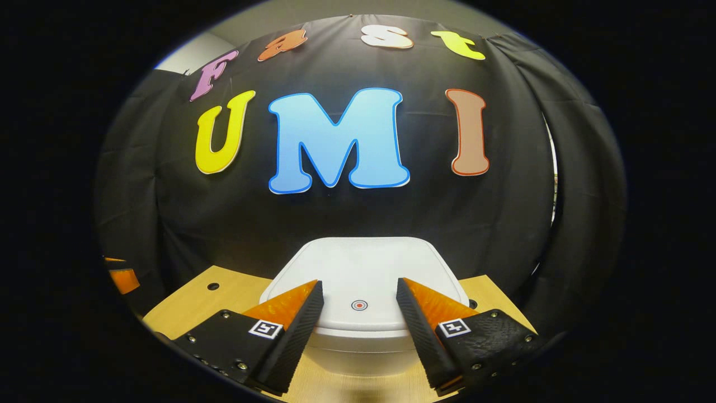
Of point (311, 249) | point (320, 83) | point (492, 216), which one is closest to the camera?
point (311, 249)

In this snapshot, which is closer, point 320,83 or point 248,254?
point 320,83

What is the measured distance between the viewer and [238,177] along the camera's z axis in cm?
42.9

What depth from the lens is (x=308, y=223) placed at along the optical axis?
457 millimetres

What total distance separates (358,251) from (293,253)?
0.325 metres

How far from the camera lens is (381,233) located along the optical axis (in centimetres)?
46.8

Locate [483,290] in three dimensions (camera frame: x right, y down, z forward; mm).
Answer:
(414, 314, 425)

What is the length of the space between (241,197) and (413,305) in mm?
525

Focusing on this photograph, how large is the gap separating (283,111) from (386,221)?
424 mm

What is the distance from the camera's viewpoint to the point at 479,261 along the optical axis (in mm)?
502

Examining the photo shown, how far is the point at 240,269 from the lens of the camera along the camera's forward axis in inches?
21.38

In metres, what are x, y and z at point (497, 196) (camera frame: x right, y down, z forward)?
(0.444, -0.037, 0.447)

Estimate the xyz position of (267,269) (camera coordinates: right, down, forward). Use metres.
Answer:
(-0.313, 0.243, 0.522)

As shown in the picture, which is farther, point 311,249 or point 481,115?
point 481,115

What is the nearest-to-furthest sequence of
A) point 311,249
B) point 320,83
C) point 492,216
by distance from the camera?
point 311,249 < point 320,83 < point 492,216

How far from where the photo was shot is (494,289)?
1.332ft

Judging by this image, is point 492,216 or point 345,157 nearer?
point 345,157

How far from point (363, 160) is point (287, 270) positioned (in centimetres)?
31.2

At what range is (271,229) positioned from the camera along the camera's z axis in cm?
47.0

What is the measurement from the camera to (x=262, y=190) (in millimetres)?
434

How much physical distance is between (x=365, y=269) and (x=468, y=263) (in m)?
0.504

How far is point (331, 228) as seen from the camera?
0.461 meters

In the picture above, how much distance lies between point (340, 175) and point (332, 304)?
0.335m
